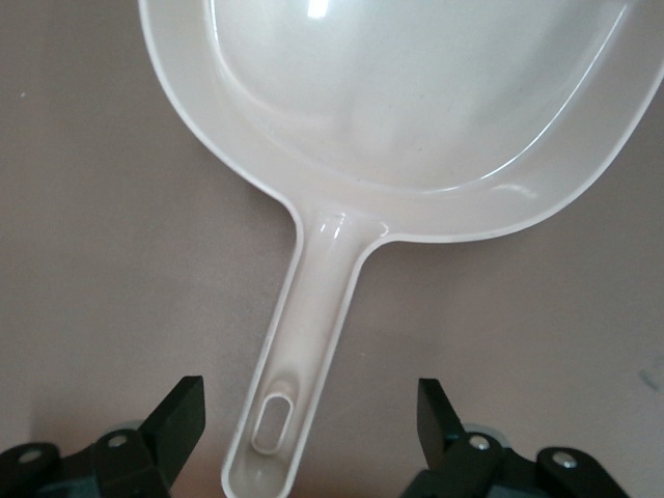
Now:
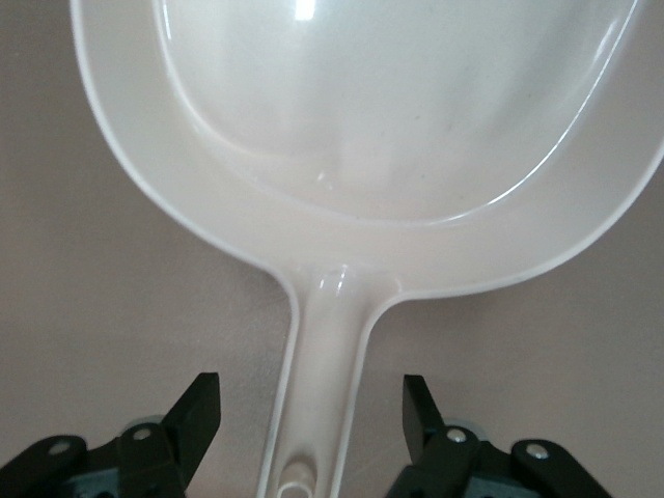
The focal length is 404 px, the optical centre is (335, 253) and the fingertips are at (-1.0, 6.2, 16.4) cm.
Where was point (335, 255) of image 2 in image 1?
[337, 204]
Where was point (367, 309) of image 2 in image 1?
[360, 248]
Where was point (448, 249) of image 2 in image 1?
[435, 212]
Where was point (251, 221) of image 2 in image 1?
[267, 165]
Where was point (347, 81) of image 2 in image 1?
[363, 57]
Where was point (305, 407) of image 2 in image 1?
[296, 331]
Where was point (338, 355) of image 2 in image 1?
[332, 286]
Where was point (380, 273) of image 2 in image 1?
[373, 221]
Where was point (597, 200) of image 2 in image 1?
[564, 181]
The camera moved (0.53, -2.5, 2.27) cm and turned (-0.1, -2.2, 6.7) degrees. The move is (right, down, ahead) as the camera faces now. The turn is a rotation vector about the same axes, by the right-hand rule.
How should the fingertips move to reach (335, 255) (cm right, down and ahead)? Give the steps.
Same point in image 1: (337, 204)
Lens distortion: small
With the camera's turn undone = (337, 204) rotated by (0.1, 2.2, -6.7) degrees = (347, 202)
Disparity in y = 202 - 255 = -53 px
Pixels from centre = 202 - 253 = -51 px
Depth = (focal length × move down - pixels from centre × move ahead) / disparity = (404 × (-2.5) - (-51) × 2.27) / (-53) = (-1010 - (-115.77)) / (-53) = -894.23 / (-53) = 16.9 cm
Right of the camera = (x - centre x) × depth / focal length = (335 - 335) × 16.9 / 404 = 0.0 cm
Down from the camera = (y - centre y) × depth / focal length = (255 - 253) × 16.9 / 404 = 0.1 cm
From the fingertips = (right, down, depth) - fingertips = (0.0, 0.1, 16.9) - (-1.0, 6.2, 16.4) = (1.0, -6.1, 0.5) cm
Would closing now pinch that exact spot? no
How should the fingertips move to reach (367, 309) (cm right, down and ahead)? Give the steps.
Same point in image 1: (360, 248)
Lens distortion: small
With the camera's turn undone = (360, 248) rotated by (0.1, 2.2, -6.7) degrees = (375, 243)
Disparity in y = 243 - 309 = -66 px
Pixels from centre = 243 - 253 = -10 px
Depth = (focal length × move down - pixels from centre × move ahead) / disparity = (404 × (-2.5) - (-10) × 2.27) / (-66) = (-1010 - (-22.7)) / (-66) = -987.3 / (-66) = 15.0 cm
Right of the camera = (x - centre x) × depth / focal length = (367 - 335) × 15.0 / 404 = 1.2 cm
Down from the camera = (y - centre y) × depth / focal length = (309 - 253) × 15.0 / 404 = 2.1 cm
From the fingertips = (right, down, depth) - fingertips = (1.2, 2.1, 15.0) - (-1.0, 6.2, 16.4) = (2.2, -4.1, -1.4) cm
Would closing now pinch that exact spot? no
